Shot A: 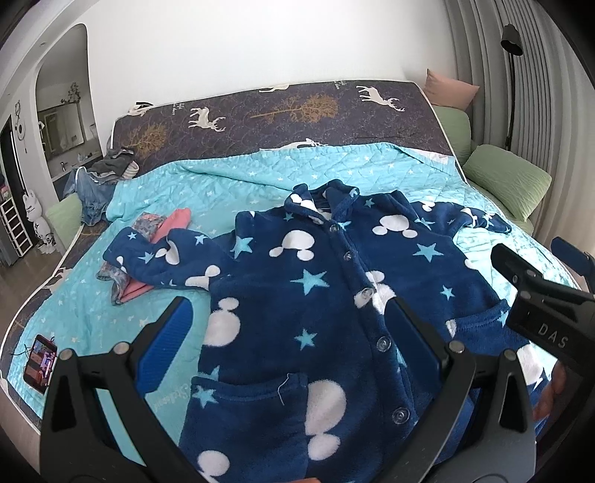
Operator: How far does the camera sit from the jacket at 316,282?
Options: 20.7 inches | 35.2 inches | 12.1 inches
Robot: 12.1 inches
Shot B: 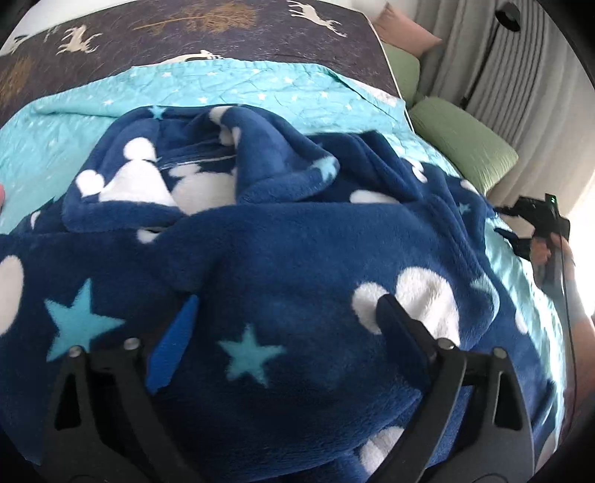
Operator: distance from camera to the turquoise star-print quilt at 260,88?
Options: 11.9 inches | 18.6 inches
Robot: 18.6 inches
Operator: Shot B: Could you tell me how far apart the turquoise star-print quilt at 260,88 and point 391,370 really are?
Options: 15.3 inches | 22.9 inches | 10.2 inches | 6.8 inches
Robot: 22.9 inches
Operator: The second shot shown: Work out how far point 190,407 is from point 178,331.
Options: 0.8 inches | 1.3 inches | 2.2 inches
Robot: 1.3 inches
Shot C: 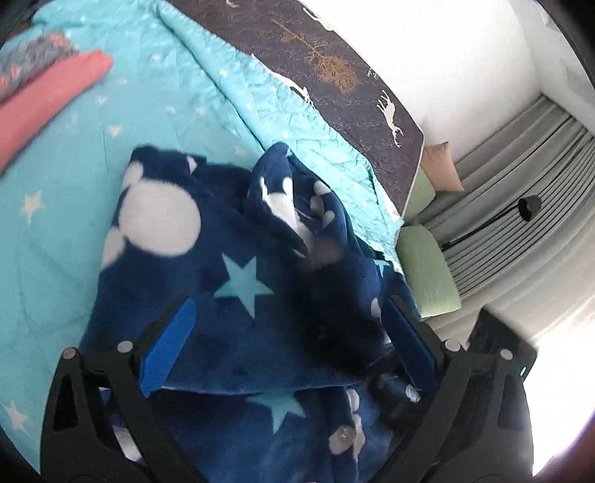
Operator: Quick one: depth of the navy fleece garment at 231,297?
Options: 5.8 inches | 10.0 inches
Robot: 5.8 inches
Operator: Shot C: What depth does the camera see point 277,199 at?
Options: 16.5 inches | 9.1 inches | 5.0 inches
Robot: 9.1 inches
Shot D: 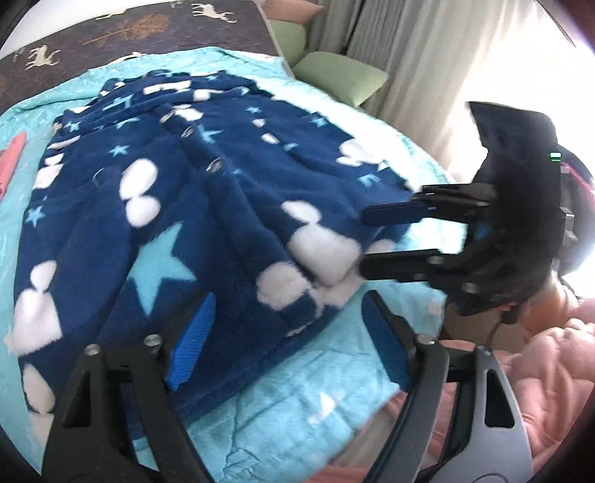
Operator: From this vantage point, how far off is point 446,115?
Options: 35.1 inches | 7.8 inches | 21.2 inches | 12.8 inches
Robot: 35.1 inches
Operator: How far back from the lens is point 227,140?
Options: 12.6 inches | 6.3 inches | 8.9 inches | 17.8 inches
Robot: 8.9 inches
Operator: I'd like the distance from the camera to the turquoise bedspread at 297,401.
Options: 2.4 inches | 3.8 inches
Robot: 3.8 inches
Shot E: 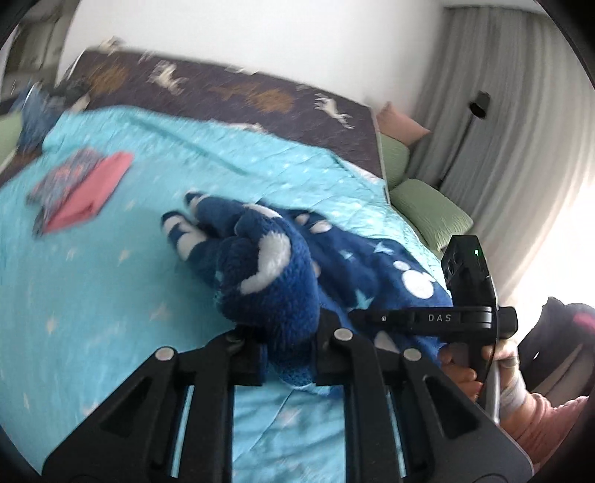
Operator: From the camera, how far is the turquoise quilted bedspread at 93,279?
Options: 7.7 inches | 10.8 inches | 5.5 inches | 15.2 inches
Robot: 7.7 inches
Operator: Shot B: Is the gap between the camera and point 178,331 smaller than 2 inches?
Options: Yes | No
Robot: No
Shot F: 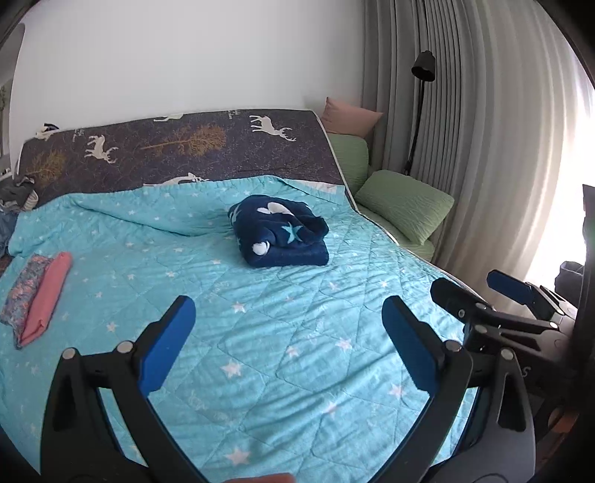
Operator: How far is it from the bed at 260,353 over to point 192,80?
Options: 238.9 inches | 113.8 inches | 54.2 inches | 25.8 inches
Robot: 54.2 inches
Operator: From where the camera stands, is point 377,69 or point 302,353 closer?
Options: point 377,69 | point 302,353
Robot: point 302,353
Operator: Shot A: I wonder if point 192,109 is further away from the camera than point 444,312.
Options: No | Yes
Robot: Yes
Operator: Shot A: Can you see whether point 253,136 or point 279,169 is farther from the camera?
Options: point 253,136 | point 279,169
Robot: point 253,136
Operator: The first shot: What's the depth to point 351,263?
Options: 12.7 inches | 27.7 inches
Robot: 12.7 inches
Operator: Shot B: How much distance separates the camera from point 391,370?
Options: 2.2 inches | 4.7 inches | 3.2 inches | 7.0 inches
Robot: 3.2 inches
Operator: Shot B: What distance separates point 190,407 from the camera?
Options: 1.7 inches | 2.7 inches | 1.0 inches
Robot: 2.7 inches
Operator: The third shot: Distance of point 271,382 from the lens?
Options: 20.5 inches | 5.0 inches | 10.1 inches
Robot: 5.0 inches
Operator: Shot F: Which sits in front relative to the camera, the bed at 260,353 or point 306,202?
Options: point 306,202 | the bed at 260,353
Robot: the bed at 260,353
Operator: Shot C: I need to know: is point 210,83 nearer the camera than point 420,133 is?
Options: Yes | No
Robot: Yes
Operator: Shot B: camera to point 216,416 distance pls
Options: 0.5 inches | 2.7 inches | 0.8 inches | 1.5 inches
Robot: 2.7 inches
